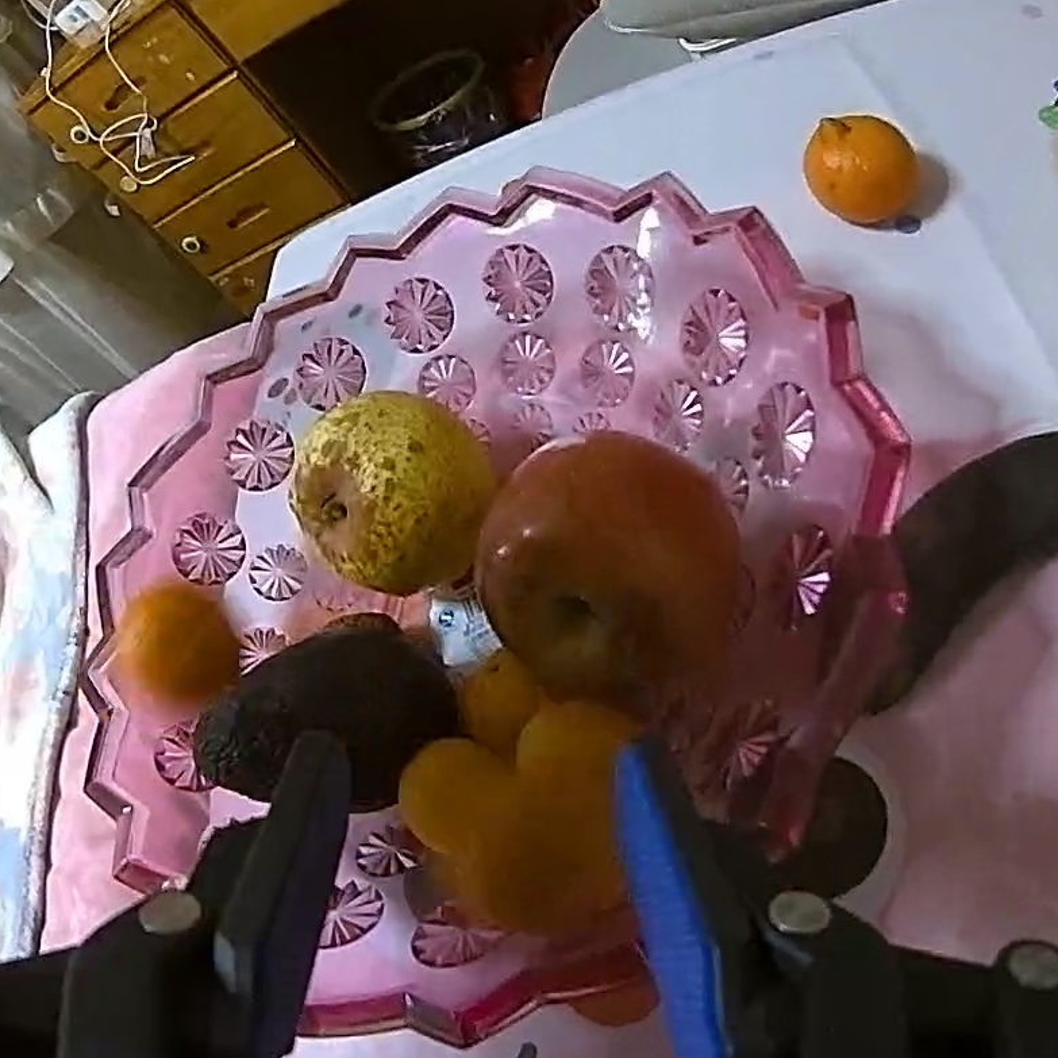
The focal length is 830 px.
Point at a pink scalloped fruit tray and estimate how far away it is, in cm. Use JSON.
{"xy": [747, 284], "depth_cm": 22.0}
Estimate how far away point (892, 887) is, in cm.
18.7
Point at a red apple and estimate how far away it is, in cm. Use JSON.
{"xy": [604, 569], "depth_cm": 18.6}
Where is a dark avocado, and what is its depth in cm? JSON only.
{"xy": [330, 706], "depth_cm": 22.7}
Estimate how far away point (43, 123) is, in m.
1.054
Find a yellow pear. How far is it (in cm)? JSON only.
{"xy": [389, 489], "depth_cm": 25.4}
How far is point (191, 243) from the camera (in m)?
1.315
